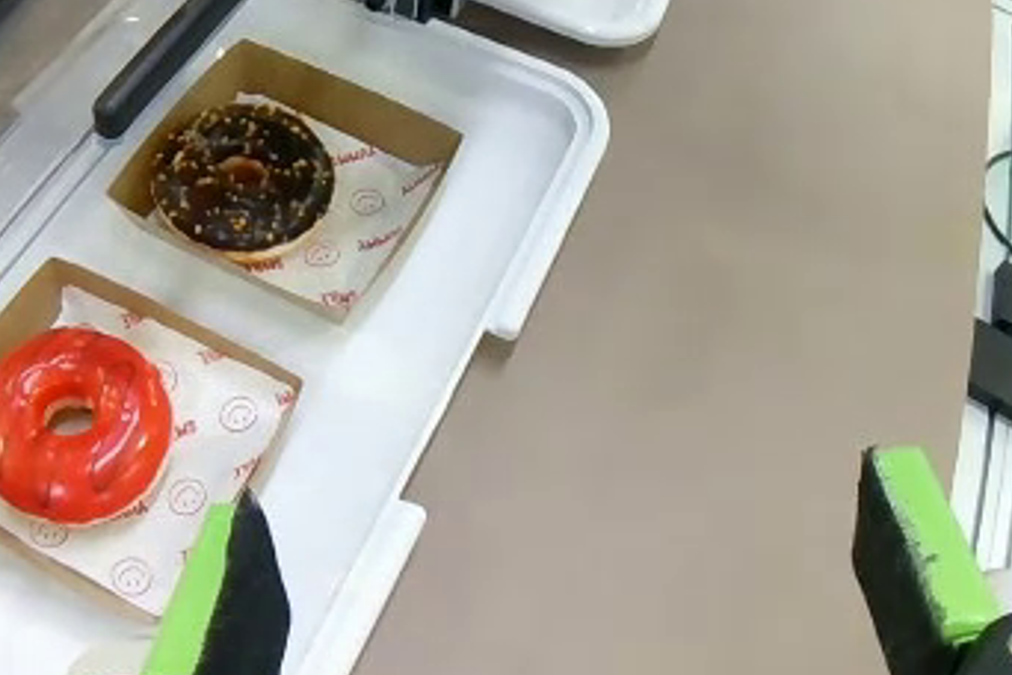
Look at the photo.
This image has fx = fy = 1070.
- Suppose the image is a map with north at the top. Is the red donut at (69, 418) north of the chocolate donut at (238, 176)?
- No.
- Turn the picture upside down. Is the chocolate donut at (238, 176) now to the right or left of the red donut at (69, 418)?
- Left.
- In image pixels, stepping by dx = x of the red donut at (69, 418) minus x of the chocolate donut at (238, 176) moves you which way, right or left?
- Left.
